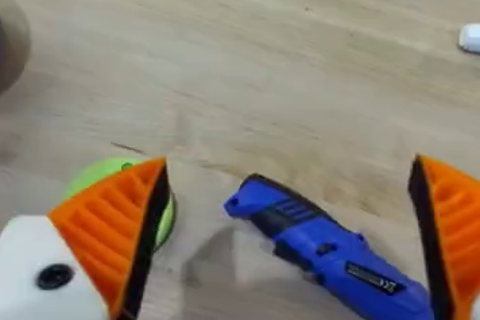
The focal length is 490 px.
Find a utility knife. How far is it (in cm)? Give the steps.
Location: (333, 258)
Edge pixels: (321, 286), (360, 233)
Span in pixels = sqrt((360 - 321)^2 + (286 - 233)^2) = 66 px
Real span ≈ 5.1 cm
Distance = focal length * real span / span in pixels = 490 * 5.1 / 66 = 37.9 cm
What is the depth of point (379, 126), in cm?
48.2
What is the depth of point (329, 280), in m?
0.367
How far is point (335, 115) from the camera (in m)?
0.480
